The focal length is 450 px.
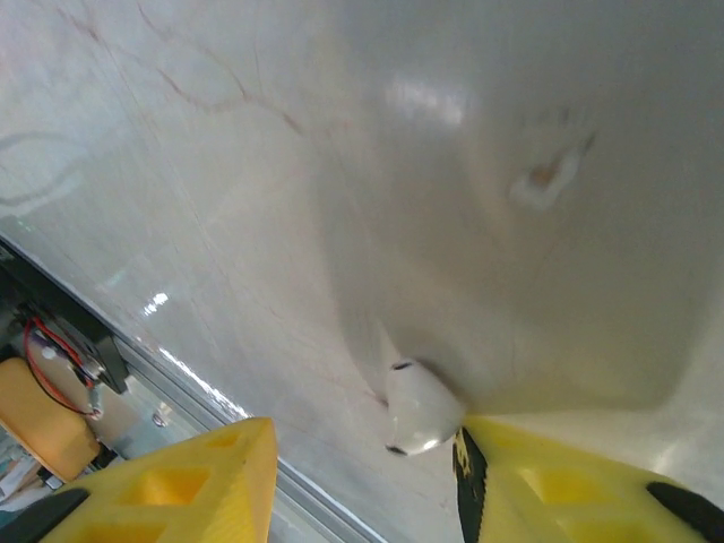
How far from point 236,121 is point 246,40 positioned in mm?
15

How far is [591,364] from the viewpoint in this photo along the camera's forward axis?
0.210 ft

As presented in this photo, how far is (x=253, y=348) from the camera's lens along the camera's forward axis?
13.2 cm

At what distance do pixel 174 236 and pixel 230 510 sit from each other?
0.08m

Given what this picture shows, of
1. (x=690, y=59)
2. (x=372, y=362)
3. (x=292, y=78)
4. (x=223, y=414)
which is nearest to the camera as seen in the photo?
(x=690, y=59)

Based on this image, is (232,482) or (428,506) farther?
(428,506)

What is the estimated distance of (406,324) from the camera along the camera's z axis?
0.08 meters

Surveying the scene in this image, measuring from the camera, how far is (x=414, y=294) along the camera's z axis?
0.08 m

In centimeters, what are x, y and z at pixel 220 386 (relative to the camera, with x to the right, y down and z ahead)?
(-5.4, 4.5, 17.4)

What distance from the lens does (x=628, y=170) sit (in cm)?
4.6

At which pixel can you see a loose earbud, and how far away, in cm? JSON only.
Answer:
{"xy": [419, 410], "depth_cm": 8.7}

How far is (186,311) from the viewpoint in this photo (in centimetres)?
14.7

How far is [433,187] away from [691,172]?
1.14 inches

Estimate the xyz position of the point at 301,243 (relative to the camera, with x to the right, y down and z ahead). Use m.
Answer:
(-0.011, -0.006, 0.087)

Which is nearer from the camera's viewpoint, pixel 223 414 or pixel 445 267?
pixel 445 267

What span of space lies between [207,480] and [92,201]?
108mm

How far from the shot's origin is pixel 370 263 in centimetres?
7.9

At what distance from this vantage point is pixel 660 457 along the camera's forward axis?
67 millimetres
